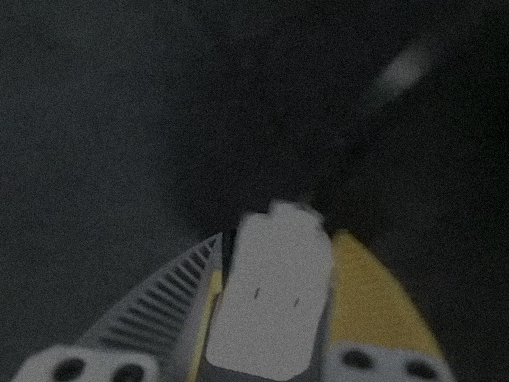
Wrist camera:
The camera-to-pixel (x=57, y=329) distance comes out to 13 centimetres.
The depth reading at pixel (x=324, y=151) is 10 centimetres.
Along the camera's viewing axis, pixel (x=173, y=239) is 11 centimetres out.
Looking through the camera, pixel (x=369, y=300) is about 9 centimetres away.
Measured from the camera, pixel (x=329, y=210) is 11 centimetres away.
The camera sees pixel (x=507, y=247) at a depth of 11 centimetres.
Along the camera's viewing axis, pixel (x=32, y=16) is 9 centimetres out.
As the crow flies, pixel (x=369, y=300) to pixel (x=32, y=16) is 11 centimetres.
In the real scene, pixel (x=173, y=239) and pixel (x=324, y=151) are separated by 5 centimetres, point to point.
